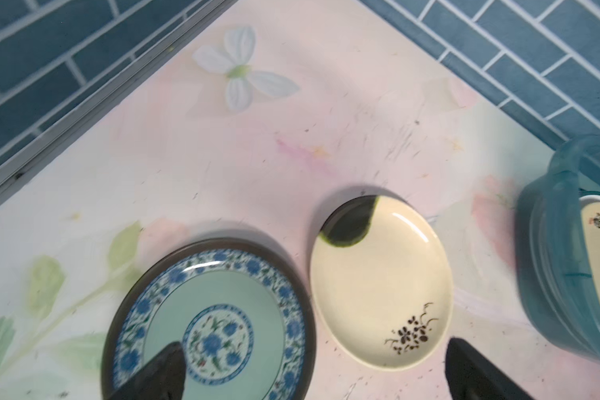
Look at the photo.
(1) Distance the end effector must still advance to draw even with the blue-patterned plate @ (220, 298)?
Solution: 101 mm
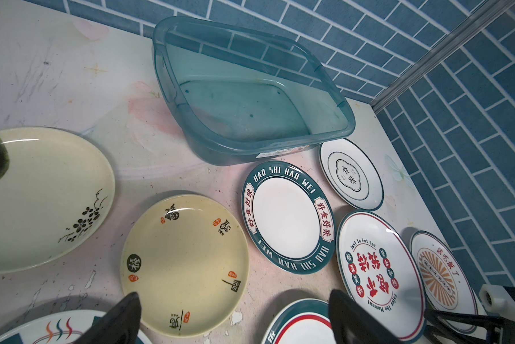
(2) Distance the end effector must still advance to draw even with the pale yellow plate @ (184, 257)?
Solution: 115 mm
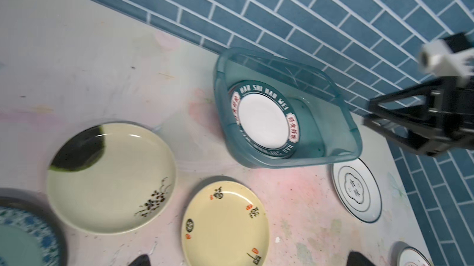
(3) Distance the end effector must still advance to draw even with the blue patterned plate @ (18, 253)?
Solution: 79 mm
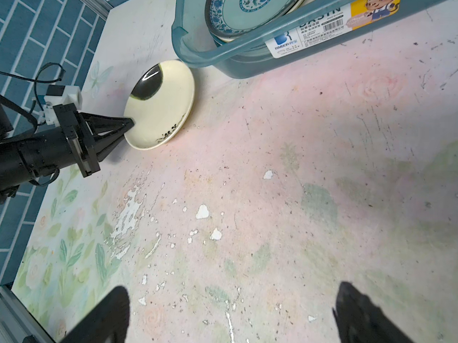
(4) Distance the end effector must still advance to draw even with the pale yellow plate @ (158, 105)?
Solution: 345 mm
